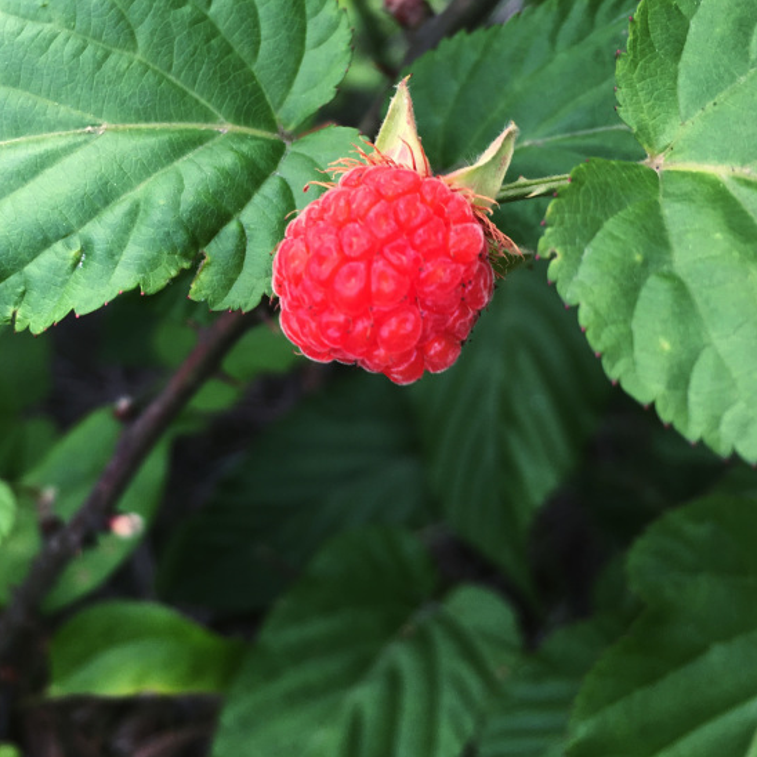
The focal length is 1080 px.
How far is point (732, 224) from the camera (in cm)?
7.8
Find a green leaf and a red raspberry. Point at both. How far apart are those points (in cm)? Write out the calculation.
Green leaf: pixel (26, 144), depth ≈ 8.6 cm
Red raspberry: pixel (383, 272), depth ≈ 7.6 cm
Gap across the image ≈ 2.9 cm
Depth gap = 8.6 − 7.6 = 1.0 cm
Distance = √(gap across the image² + depth gap²) = √(2.9² + 1.0²) = 3.1 cm
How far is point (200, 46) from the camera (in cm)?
9.0
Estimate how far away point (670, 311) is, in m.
0.076
